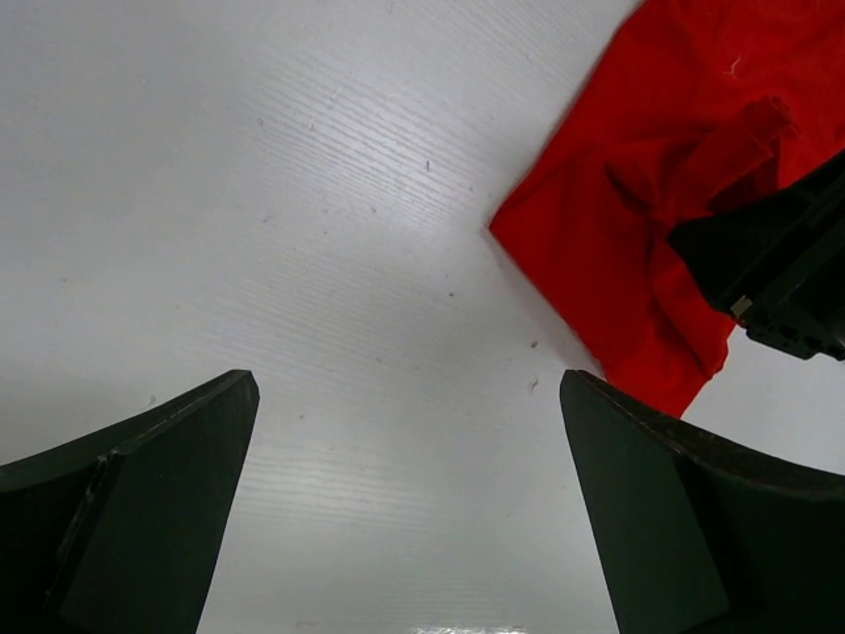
Q: Determine whether the red cloth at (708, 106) is within 20 cm of the end-effector fingertips. Reply YES or NO.
A: NO
